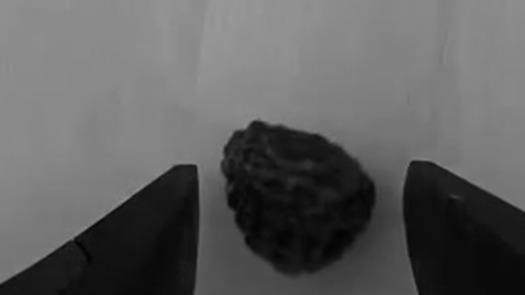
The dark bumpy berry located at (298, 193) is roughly 2.8cm across.
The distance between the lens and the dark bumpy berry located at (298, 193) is 10.0cm.
